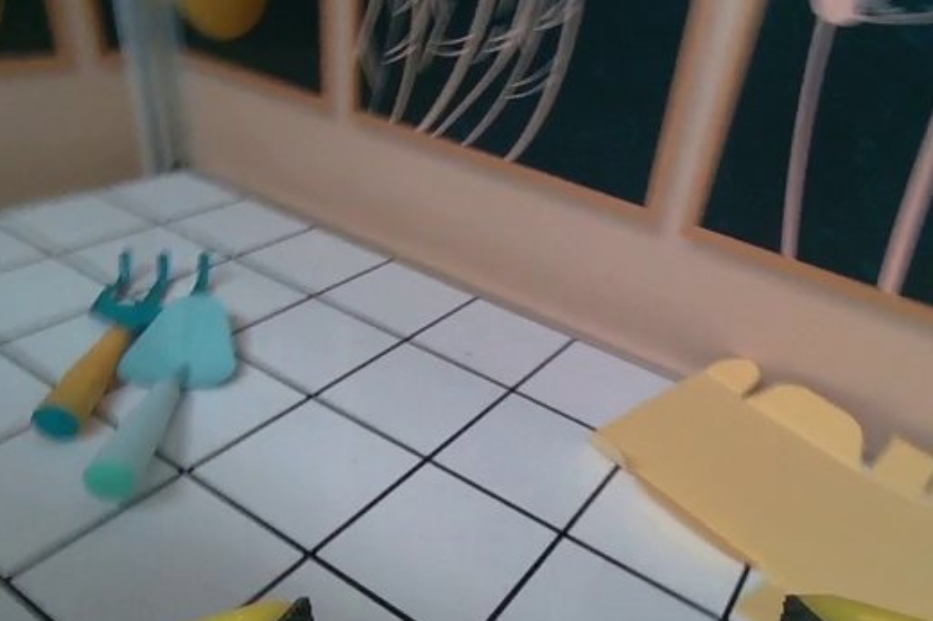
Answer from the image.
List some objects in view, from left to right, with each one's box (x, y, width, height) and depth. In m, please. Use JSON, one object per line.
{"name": "toy garden fork", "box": [32, 251, 137, 187], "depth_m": 0.409}
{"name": "teal toy trowel", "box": [84, 255, 153, 246], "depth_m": 0.491}

